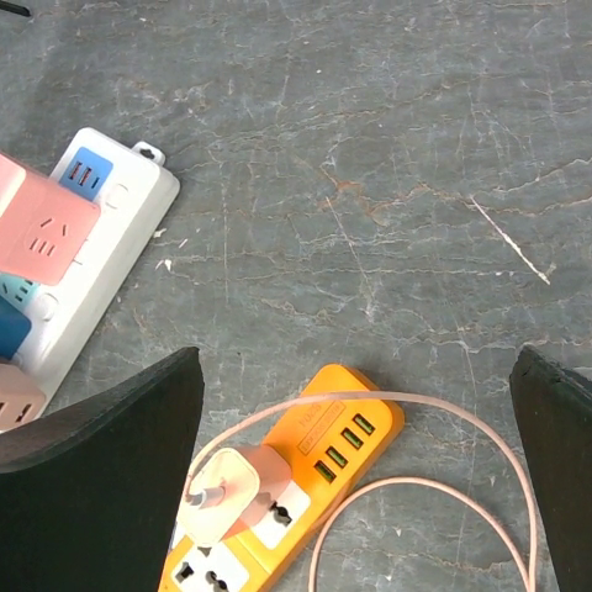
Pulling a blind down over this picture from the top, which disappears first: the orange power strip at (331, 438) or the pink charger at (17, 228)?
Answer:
the pink charger
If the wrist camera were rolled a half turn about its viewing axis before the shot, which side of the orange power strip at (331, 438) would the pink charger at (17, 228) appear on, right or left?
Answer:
right
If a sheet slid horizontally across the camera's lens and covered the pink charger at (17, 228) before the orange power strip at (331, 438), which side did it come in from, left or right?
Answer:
left
